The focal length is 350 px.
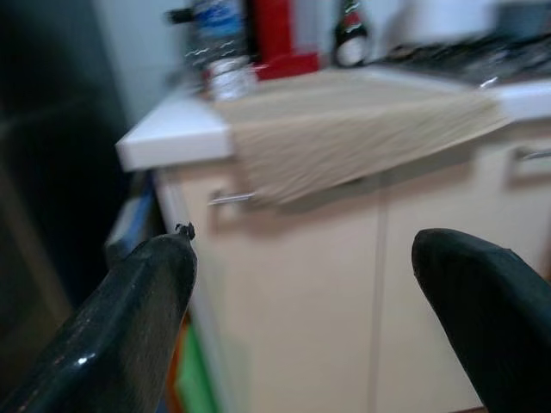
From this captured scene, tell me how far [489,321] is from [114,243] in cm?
37.3

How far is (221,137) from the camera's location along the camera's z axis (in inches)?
16.02

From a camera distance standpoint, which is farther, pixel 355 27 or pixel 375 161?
pixel 355 27

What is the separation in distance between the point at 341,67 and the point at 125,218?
2.060ft

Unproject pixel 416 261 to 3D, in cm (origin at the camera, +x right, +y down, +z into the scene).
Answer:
(4.1, 1.7, 10.3)

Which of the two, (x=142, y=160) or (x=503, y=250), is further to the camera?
(x=142, y=160)

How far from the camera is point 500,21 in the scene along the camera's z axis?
779 mm

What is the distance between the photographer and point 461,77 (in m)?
0.521

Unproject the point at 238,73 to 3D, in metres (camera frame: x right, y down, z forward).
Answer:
(-0.063, -0.210, 0.559)

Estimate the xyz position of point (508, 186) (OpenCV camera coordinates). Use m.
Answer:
(0.338, -0.028, 0.512)

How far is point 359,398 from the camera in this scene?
716 millimetres

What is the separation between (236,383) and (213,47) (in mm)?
564

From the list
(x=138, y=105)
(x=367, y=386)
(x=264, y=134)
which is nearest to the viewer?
(x=264, y=134)

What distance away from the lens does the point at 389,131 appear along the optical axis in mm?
418

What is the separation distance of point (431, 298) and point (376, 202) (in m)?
0.413

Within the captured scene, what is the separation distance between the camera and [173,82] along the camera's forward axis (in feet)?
2.878

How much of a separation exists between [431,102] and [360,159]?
0.111 metres

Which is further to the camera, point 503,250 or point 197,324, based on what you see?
point 197,324

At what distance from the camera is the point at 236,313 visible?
548 millimetres

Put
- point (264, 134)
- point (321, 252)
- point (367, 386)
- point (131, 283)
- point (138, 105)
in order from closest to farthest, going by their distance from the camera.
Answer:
point (131, 283) < point (264, 134) < point (321, 252) < point (367, 386) < point (138, 105)

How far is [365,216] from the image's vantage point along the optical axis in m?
0.502

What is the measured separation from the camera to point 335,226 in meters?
0.501

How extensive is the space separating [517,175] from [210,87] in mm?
482
